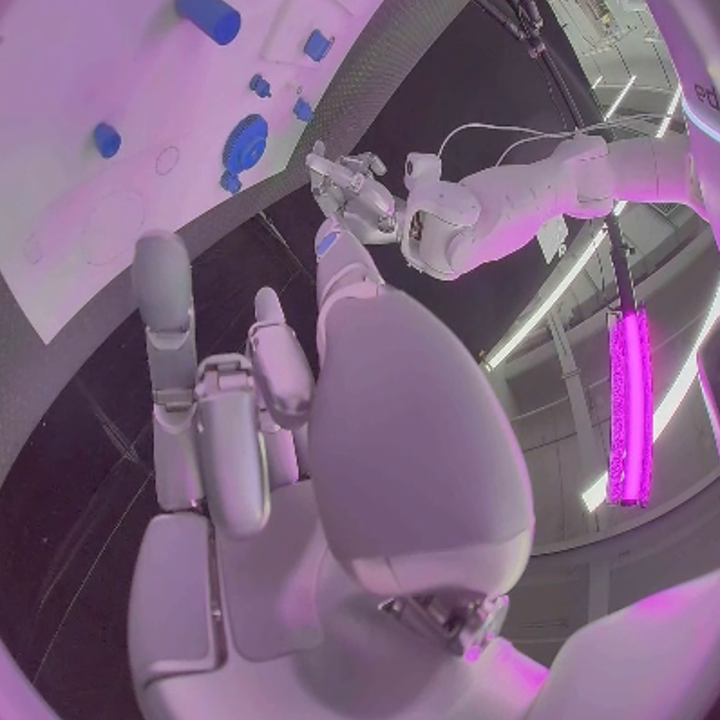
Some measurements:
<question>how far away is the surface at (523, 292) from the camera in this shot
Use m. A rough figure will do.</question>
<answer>Around 1.09 m</answer>
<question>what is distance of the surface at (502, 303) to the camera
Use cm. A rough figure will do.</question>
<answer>Around 112 cm</answer>
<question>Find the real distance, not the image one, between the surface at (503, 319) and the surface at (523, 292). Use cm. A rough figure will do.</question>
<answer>Around 16 cm</answer>
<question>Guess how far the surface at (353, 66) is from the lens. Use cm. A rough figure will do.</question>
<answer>Around 27 cm</answer>
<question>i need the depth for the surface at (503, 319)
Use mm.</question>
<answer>Around 1154 mm</answer>
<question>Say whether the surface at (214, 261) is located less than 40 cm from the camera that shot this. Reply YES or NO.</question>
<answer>NO</answer>
